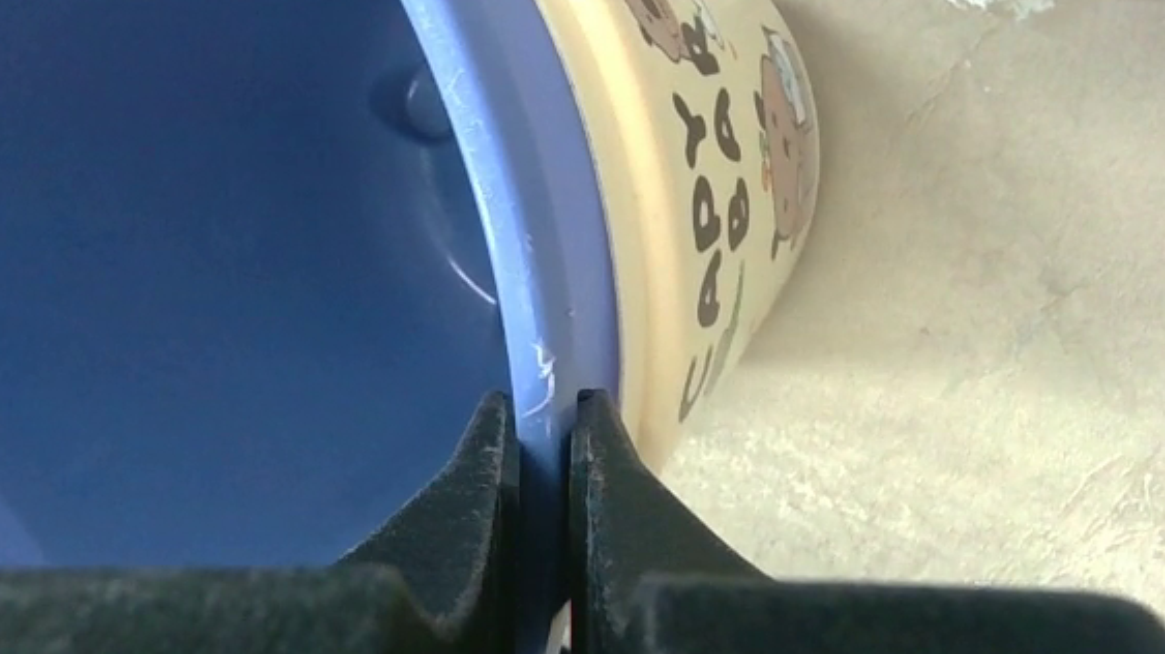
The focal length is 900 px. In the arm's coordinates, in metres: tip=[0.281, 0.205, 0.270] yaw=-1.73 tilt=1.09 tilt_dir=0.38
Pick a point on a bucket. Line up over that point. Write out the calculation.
Bucket: at (143, 123)
Spot straight below the gripper: (1024, 341)
Offset right in the image ≈ -0.159 m
Offset up in the image ≈ 0.067 m
Image right, in the arm's axes = (cos(yaw), sin(yaw)) = (cos(-1.73), sin(-1.73)) = (-0.159, -0.987)
Image up, in the arm's axes = (-sin(yaw), cos(yaw)) = (0.987, -0.159)
Move = offset right × image right + offset up × image up = -0.159 × (-0.159, -0.987) + 0.067 × (0.987, -0.159) = (0.091, 0.146) m
Goal = tip + move = (0.281, 0.205) + (0.091, 0.146) = (0.372, 0.351) m
Length of the move = √(0.091² + 0.146²) = 0.172 m
Lined up already (within 0.02 m)? 0.172 ≥ 0.02, so no
